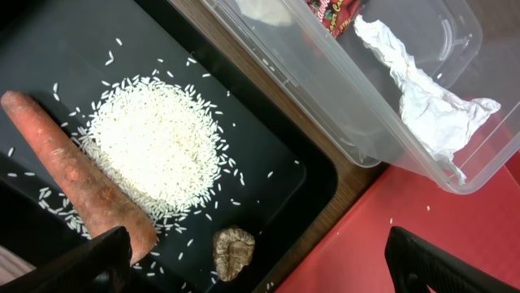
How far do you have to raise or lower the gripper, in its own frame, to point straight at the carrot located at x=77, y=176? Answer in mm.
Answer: down 26
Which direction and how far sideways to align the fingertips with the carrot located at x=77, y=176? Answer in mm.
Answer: left 127
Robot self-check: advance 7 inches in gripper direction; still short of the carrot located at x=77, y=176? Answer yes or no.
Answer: No.
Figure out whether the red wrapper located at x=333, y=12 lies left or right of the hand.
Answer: right
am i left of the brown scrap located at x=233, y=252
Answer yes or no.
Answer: No.
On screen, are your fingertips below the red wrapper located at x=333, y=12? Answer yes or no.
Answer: Yes.
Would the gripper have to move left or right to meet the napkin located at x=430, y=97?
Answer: right
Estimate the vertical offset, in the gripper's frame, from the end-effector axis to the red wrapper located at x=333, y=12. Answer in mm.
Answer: up 77
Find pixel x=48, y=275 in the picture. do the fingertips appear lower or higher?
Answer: Higher.
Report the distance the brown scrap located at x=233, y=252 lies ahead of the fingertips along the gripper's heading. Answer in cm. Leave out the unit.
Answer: 8.5
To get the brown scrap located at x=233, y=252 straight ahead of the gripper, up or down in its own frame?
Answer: down
